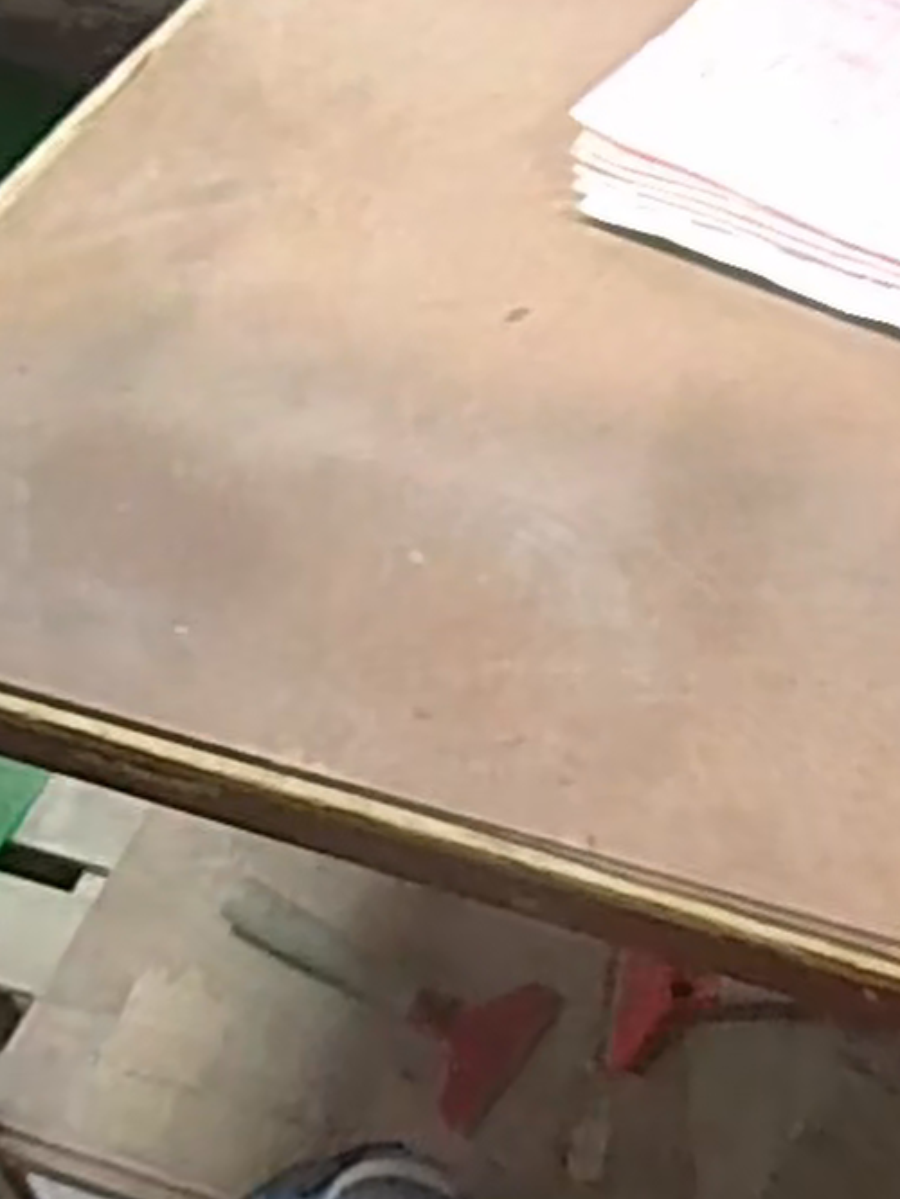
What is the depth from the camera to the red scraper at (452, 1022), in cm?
90.8
